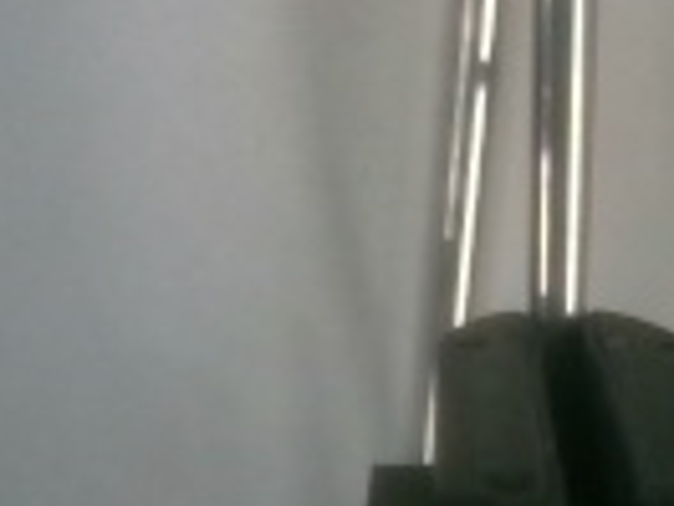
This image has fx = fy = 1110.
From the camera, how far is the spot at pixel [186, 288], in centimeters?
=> approximately 16.2 cm
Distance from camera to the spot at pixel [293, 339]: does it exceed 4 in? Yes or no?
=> yes
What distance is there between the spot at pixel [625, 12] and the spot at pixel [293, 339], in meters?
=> approximately 0.068 m
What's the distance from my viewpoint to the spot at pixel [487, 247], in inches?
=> approximately 6.4 in
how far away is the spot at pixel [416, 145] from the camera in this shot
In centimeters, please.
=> approximately 16.2 cm
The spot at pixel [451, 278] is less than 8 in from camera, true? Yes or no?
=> yes
